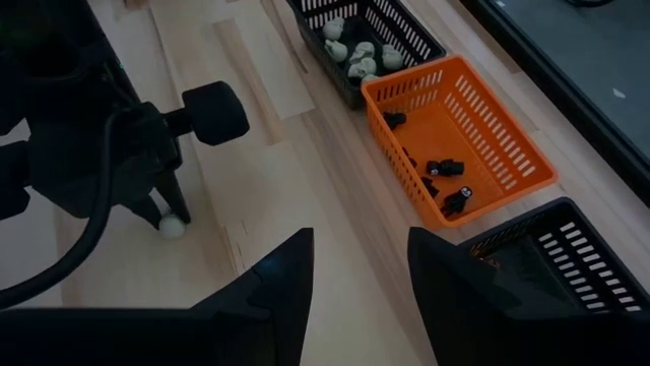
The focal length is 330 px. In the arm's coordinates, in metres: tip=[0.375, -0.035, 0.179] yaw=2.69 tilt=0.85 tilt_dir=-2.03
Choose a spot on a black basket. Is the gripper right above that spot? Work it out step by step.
Black basket: pixel (380, 21)
Going straight down, the gripper lands at: (337, 313)
Error right in the image ≈ 0.054 m
Error up in the image ≈ 0.328 m
Image right, in the arm's axes = (cos(yaw), sin(yaw)) = (cos(2.69), sin(2.69)) = (-0.900, 0.436)
Image up, in the arm's axes = (-sin(yaw), cos(yaw)) = (-0.436, -0.900)
Move = error right · image right + error up · image up = 0.054 · (-0.900, 0.436) + 0.328 · (-0.436, -0.900) = (-0.192, -0.272) m
Target = tip + move = (0.375, -0.035) + (-0.192, -0.272) = (0.183, -0.307) m
Length of the move = √((-0.192)² + (-0.272)²) = 0.333 m
Lined up (within 0.02 m)? 0.333 ≥ 0.02, so no
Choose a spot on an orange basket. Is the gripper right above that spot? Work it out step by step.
Orange basket: pixel (461, 127)
Going straight down, the gripper lands at: (337, 313)
Error right in the image ≈ 0.132 m
Error up in the image ≈ 0.183 m
Image right, in the arm's axes = (cos(yaw), sin(yaw)) = (cos(2.69), sin(2.69)) = (-0.900, 0.436)
Image up, in the arm's axes = (-sin(yaw), cos(yaw)) = (-0.436, -0.900)
Move = error right · image right + error up · image up = 0.132 · (-0.900, 0.436) + 0.183 · (-0.436, -0.900) = (-0.199, -0.107) m
Target = tip + move = (0.375, -0.035) + (-0.199, -0.107) = (0.176, -0.142) m
Length of the move = √((-0.199)² + (-0.107)²) = 0.226 m
Lined up (within 0.02 m)? 0.226 ≥ 0.02, so no
